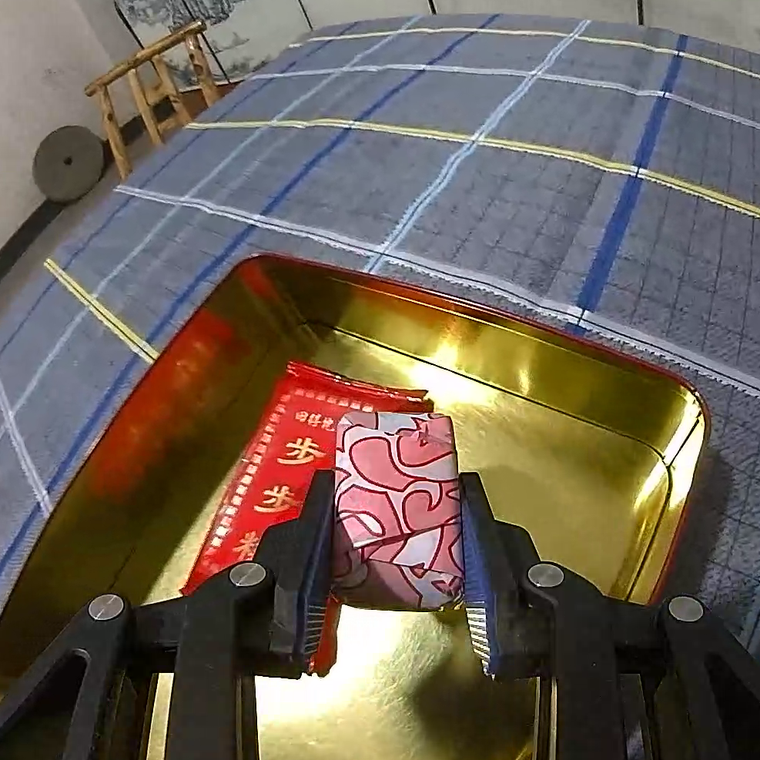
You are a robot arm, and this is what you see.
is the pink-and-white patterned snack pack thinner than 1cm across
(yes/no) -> No
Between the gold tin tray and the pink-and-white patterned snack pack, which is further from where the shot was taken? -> The gold tin tray
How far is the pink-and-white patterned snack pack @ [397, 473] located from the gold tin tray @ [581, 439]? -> 7.7cm
